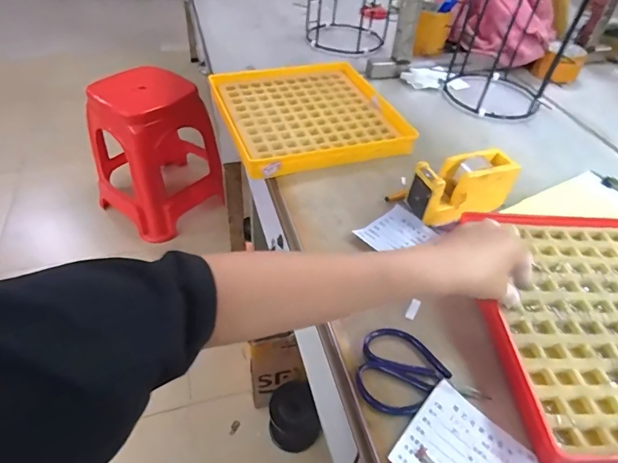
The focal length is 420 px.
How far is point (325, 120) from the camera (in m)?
0.689
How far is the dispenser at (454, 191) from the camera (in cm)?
54.5
